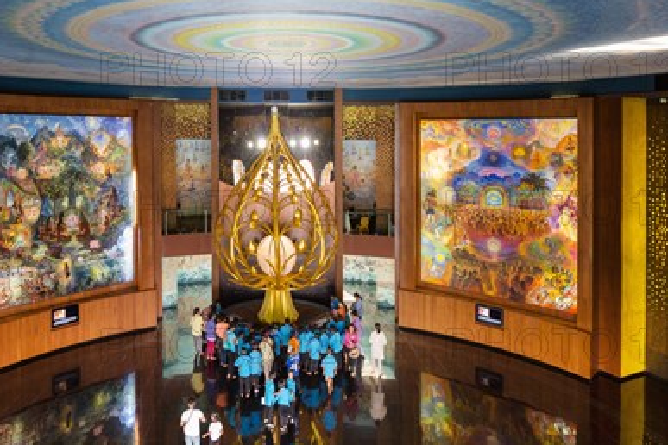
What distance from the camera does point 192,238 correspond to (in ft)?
68.3

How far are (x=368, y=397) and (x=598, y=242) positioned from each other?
15.1 feet

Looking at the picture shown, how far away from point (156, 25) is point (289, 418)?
5809 millimetres

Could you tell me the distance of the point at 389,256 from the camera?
67.7 ft

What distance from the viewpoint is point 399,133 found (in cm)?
1771

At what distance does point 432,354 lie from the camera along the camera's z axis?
1582cm

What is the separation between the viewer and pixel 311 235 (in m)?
17.1

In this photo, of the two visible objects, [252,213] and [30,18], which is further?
[252,213]

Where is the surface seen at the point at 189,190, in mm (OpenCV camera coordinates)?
(-3791, -837, 22641)

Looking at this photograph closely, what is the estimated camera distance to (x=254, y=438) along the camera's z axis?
11.1 metres

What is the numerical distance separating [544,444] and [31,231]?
9204 millimetres

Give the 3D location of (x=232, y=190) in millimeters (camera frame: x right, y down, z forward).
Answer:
(-1939, -608, 16530)

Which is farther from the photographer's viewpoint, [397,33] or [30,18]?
[397,33]

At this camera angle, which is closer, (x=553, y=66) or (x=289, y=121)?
(x=553, y=66)

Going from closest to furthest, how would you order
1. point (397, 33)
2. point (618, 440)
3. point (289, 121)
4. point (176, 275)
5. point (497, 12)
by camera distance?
1. point (497, 12)
2. point (397, 33)
3. point (618, 440)
4. point (289, 121)
5. point (176, 275)

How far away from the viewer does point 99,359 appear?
49.3ft

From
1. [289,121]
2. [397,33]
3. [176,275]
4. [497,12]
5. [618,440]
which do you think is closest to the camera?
[497,12]

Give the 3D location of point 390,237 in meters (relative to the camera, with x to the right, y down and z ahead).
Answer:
(1.34, 0.35, 20.81)

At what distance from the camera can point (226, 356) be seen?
14.6m

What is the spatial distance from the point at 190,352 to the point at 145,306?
213cm

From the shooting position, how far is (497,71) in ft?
42.6

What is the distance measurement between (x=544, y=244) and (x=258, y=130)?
5.90 metres

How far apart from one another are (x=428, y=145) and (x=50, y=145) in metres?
7.22
